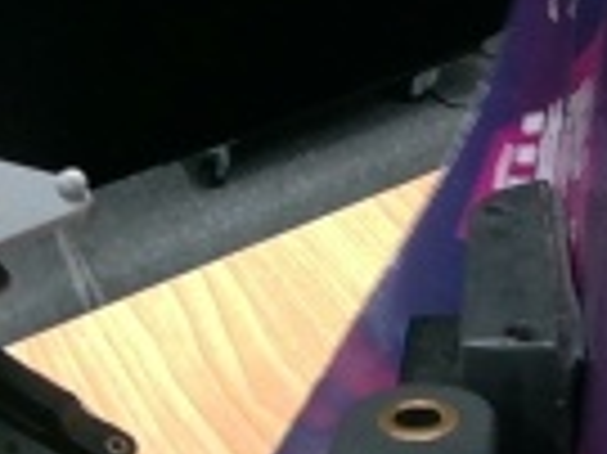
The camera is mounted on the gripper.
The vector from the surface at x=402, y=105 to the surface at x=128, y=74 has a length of 2 feet.
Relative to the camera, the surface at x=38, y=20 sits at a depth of 4 feet.
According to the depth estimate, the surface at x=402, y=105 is 6 feet from the camera.
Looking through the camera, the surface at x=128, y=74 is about 5 feet away.
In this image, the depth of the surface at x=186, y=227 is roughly 5 feet.
